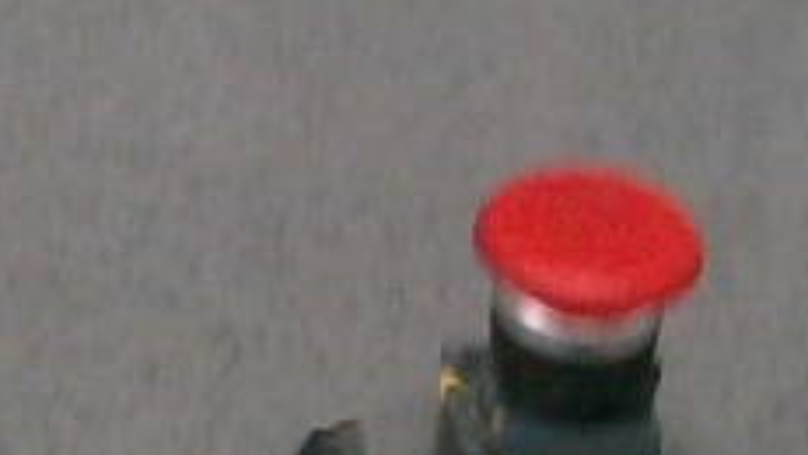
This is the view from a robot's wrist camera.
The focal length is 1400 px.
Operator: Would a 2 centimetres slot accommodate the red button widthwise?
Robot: No.
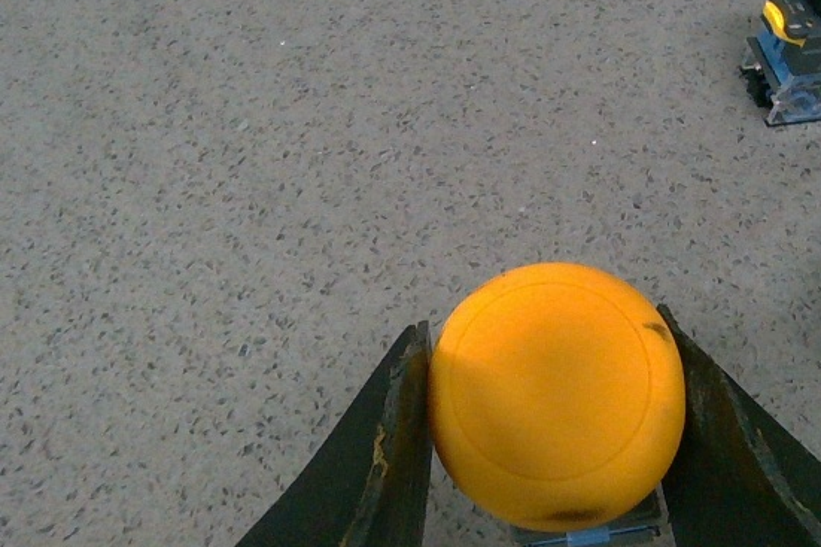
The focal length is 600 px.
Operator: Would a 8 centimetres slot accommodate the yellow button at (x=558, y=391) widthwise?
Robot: Yes.
